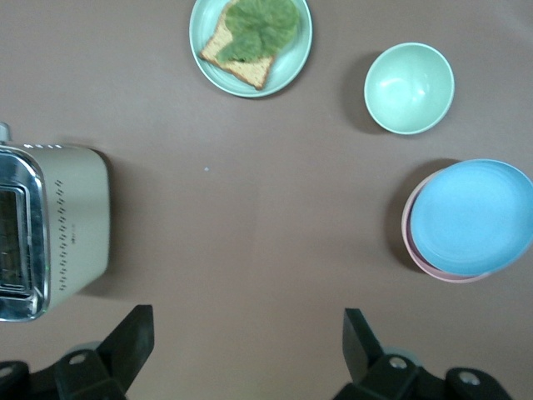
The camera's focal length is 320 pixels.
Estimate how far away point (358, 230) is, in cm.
58.7
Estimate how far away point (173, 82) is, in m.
0.56
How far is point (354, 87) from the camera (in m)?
0.55
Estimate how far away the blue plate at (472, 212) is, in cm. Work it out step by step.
Real size ≈ 19.5 cm
Edge pixels: (471, 160), (471, 274)
Size in the image = 274 − 160 = 114 px
Depth = focal length × real size / size in the image = 320 × 19.5 / 114 = 54.7 cm
